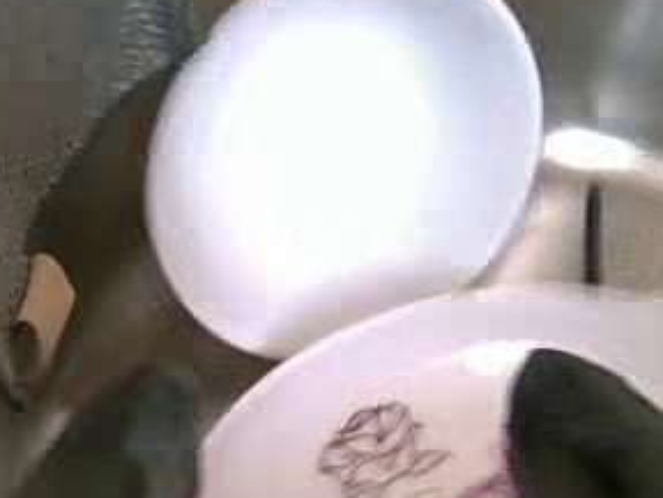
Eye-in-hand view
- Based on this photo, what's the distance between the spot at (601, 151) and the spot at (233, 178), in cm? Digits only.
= 14.0
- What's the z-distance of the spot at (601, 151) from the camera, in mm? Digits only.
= 339
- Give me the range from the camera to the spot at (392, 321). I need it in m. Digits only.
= 0.252
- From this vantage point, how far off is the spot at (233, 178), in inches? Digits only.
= 10.8
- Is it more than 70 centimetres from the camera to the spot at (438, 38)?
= no
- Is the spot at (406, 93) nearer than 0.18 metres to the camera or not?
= no
